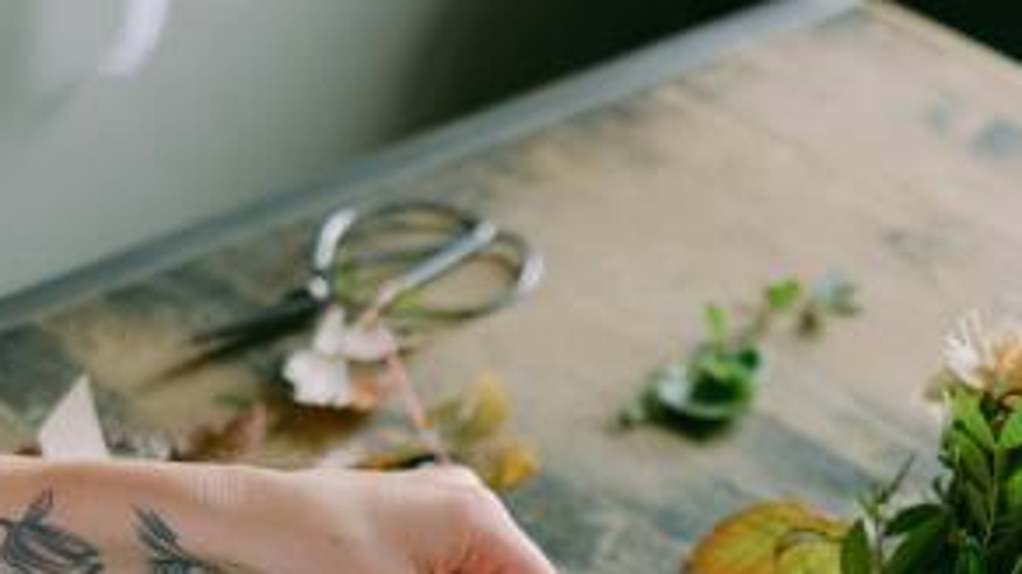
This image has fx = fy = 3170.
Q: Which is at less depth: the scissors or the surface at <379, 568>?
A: The surface at <379, 568>.
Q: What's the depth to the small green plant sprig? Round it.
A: About 1.3 m.
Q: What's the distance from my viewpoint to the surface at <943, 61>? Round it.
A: About 1.6 m.
